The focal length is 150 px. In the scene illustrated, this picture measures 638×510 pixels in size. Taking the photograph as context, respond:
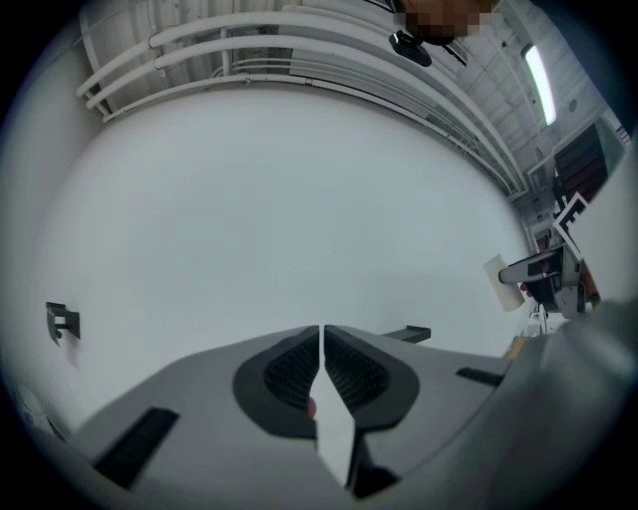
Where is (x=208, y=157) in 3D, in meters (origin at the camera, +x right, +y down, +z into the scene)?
(-0.382, -0.315, 0.386)

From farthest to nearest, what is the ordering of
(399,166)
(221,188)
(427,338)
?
1. (399,166)
2. (221,188)
3. (427,338)

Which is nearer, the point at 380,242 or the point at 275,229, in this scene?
the point at 275,229

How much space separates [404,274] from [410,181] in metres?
0.433

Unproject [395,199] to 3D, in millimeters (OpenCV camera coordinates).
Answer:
(270, -188, 502)

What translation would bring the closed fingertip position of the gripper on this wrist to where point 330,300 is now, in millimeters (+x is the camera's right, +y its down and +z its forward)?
(13, 64, 233)

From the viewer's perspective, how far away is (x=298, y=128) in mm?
521

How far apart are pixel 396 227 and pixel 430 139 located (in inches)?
43.99

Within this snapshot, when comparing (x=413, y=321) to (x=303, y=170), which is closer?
(x=413, y=321)

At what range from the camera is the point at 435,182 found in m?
0.639

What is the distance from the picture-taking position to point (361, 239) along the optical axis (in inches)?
16.20

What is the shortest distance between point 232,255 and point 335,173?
40.1 centimetres

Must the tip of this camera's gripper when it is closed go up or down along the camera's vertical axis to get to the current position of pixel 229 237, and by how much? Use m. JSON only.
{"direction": "up", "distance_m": 0.086}

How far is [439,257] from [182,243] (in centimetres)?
80.4

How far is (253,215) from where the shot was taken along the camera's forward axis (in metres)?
0.363

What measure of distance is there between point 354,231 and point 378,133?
0.659m

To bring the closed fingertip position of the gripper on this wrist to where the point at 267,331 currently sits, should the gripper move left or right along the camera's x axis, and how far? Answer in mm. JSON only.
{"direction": "left", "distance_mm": 126}

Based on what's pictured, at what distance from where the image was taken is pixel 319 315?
0.327 metres

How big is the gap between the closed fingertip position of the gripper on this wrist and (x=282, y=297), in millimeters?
238

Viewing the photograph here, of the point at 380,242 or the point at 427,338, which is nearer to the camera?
the point at 427,338

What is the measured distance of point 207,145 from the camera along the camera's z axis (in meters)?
0.401

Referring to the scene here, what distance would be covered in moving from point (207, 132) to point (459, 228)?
3.930 feet

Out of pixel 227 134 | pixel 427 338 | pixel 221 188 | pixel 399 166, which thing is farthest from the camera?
pixel 399 166

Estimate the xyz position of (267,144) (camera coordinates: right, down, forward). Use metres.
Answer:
(-0.194, -0.381, 0.454)

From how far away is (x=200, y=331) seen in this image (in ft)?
0.837

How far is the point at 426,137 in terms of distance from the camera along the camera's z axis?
866 mm

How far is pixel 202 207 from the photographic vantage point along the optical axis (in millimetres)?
336
